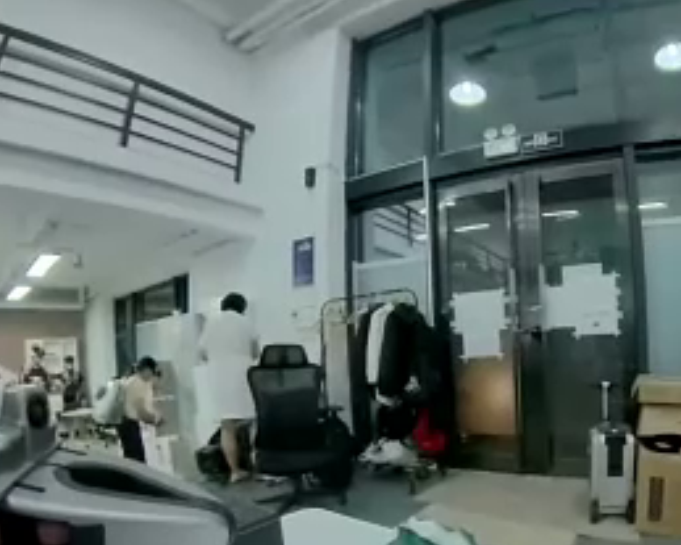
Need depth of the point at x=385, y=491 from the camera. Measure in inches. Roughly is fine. 106 inches
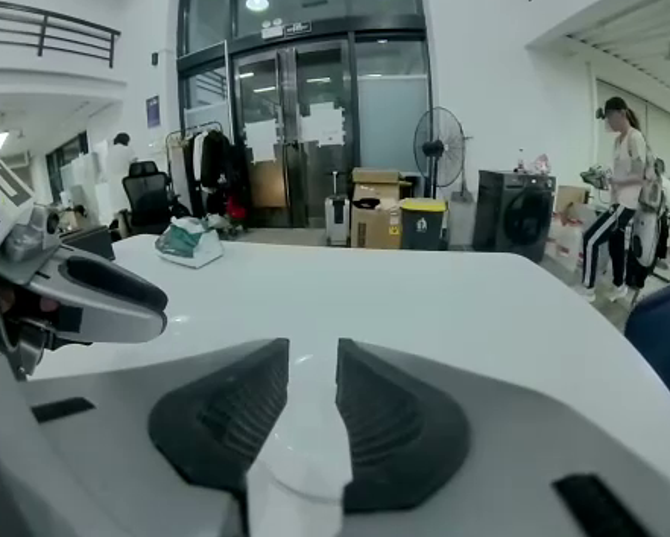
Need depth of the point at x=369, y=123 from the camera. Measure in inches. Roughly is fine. 96 inches
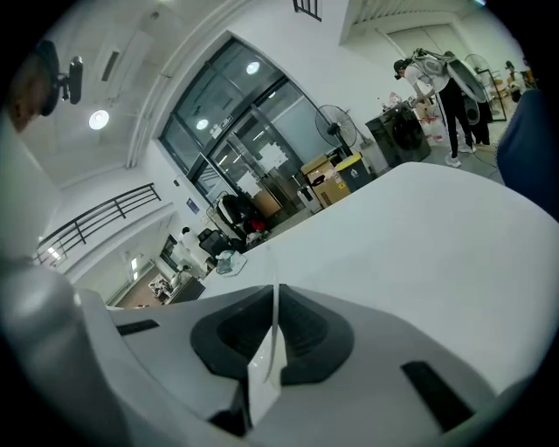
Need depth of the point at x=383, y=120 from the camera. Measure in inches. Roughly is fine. 46 inches
